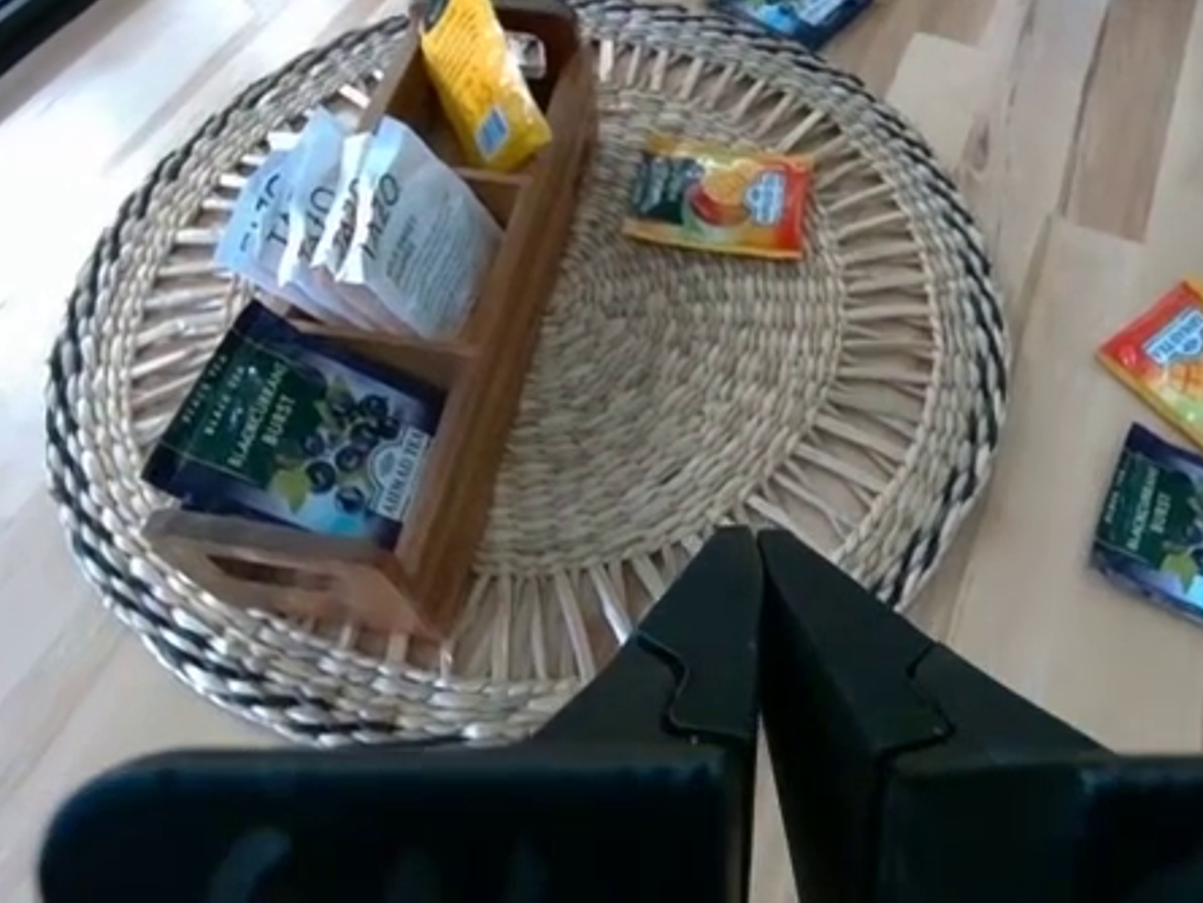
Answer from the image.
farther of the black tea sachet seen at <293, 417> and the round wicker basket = The round wicker basket.
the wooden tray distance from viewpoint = 31 centimetres.
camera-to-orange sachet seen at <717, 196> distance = 38 centimetres.
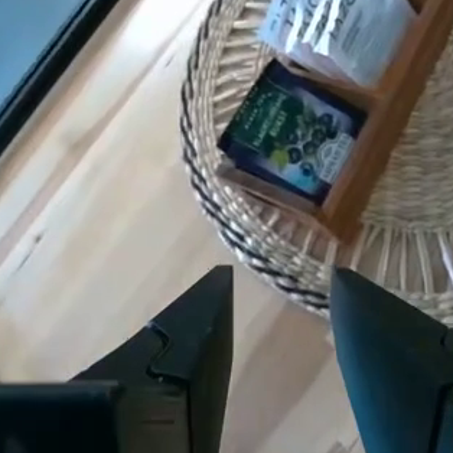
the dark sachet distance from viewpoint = 28 centimetres.
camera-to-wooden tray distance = 29 centimetres.
